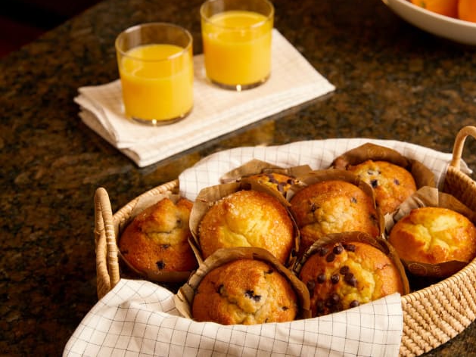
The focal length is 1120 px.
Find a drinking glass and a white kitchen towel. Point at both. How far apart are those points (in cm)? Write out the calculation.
Drinking glass: at (156, 72), depth ≈ 98.4 cm
White kitchen towel: at (206, 107), depth ≈ 103.3 cm
Offset in the image plane ≈ 4.8 cm
Depth offset = 103.3 − 98.4 = 4.9 cm
Straight-line distance = √(offset in the image plane² + depth offset²) = √(4.8² + 4.9²) = 6.9 cm
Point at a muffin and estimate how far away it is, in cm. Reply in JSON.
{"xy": [244, 295], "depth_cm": 73.8}
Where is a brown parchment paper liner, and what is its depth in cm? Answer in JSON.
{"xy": [232, 256], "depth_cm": 76.6}
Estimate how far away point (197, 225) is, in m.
0.81
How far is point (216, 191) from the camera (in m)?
0.83
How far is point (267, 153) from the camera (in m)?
0.88
